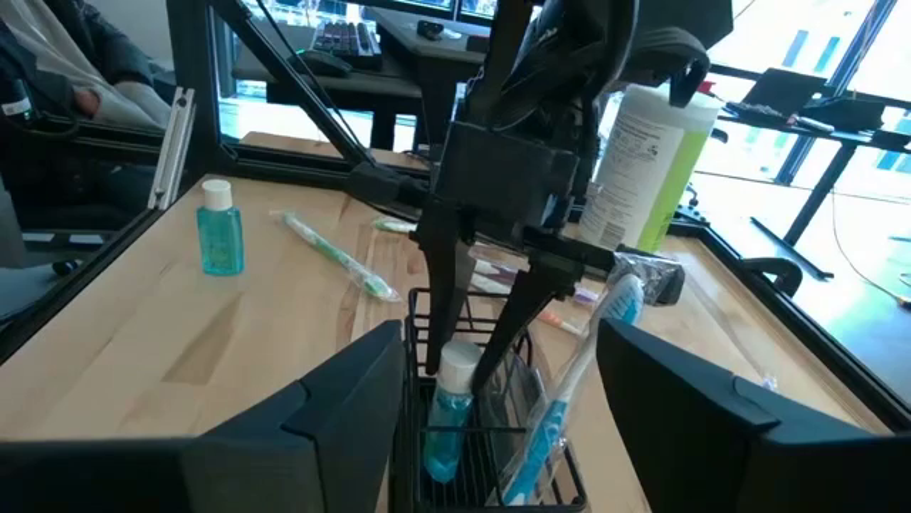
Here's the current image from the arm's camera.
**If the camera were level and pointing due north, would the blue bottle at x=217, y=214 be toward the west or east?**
west

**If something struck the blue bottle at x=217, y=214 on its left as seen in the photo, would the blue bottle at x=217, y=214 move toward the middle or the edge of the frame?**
the middle

